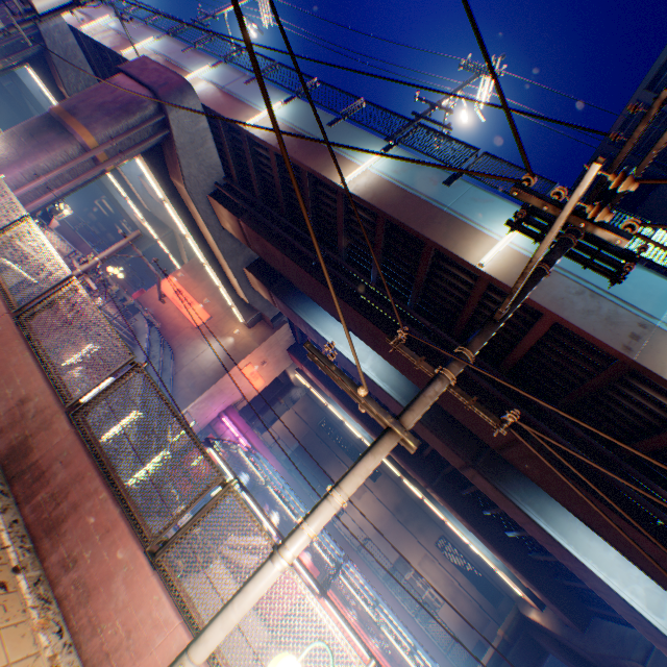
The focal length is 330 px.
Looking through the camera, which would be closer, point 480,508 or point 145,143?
point 145,143

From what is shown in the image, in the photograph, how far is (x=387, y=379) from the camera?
1656cm

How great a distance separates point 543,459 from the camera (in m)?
3.88

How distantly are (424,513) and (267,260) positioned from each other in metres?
39.5

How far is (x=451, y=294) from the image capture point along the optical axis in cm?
1041

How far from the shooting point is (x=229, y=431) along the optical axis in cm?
2803

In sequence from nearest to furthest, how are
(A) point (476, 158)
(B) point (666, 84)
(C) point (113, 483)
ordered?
(C) point (113, 483) < (A) point (476, 158) < (B) point (666, 84)

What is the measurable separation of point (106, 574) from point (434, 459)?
23.5 metres

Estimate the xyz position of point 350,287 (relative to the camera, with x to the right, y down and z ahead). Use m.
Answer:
(0.64, -1.73, 12.41)

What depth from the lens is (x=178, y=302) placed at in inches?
1160

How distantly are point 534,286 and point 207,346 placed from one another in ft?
86.1

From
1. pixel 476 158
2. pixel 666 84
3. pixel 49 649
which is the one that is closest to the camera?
pixel 49 649

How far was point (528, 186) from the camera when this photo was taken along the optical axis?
3.19 m

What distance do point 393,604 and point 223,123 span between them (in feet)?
94.3

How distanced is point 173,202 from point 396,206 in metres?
12.2

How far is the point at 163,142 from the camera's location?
47.3 feet

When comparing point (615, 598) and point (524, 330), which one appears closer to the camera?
point (524, 330)

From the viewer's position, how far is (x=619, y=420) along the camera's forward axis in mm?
8648

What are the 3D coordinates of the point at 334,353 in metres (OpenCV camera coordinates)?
(0.01, 0.28, 4.55)

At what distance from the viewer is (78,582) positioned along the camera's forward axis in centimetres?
396

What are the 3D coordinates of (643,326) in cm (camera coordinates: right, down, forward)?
(683, -15, 735)

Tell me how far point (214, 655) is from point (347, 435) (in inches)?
1782

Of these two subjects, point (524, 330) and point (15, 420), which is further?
point (524, 330)
